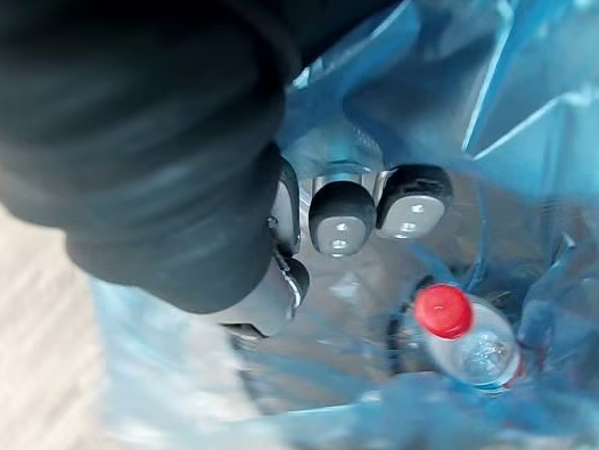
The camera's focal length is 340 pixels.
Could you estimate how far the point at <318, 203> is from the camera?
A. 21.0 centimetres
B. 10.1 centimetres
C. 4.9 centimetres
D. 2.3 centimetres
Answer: B
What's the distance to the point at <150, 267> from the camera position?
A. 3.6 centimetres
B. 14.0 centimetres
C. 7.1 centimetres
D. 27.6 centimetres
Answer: C
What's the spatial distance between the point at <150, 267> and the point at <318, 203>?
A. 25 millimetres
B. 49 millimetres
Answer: B
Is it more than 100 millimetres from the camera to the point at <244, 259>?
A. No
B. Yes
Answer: A
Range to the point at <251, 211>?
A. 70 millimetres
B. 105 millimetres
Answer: A
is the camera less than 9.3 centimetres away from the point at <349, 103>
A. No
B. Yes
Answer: A
